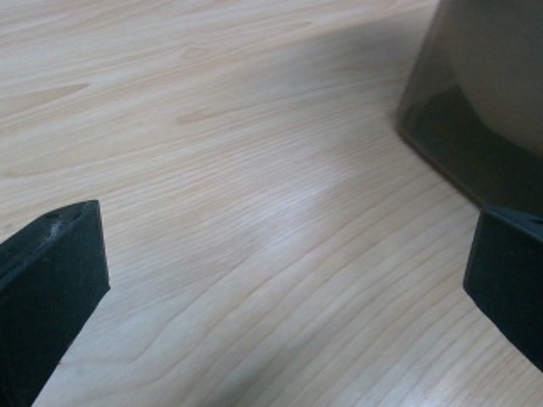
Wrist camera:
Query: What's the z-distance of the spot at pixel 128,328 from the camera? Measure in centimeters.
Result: 14.0 centimeters
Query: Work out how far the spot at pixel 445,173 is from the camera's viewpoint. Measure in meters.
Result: 0.212 meters
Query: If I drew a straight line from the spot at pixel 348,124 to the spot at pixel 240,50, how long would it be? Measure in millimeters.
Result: 97 millimeters
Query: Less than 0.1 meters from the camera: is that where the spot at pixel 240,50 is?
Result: no
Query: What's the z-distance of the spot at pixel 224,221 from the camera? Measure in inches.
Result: 6.9 inches
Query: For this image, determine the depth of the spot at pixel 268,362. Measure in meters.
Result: 0.140 meters
